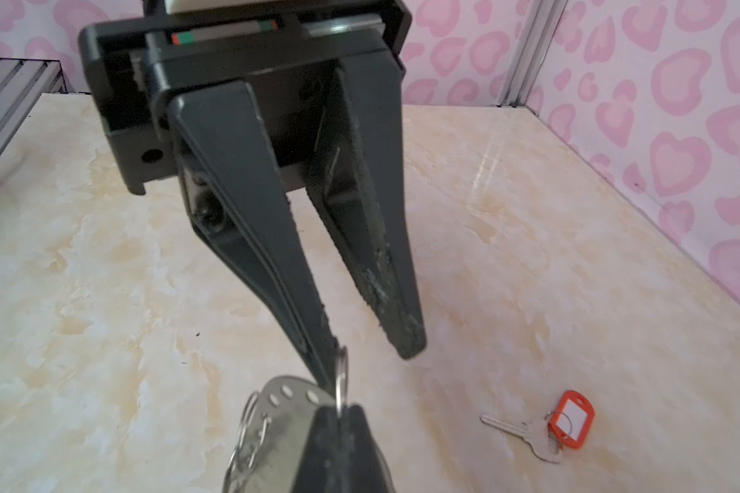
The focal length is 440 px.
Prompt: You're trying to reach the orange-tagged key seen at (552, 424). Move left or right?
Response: Right

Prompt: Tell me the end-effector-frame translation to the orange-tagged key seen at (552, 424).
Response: 5.9 inches right, 7.2 inches down, 5.2 inches forward

